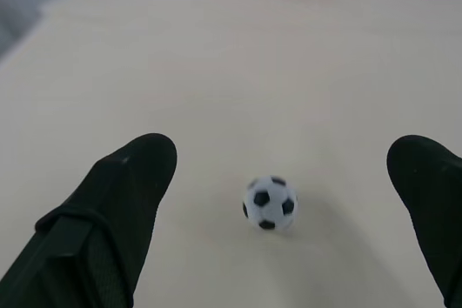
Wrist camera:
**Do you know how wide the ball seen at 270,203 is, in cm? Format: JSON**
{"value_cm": 2.3}

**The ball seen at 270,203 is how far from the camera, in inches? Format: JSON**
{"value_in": 5.8}

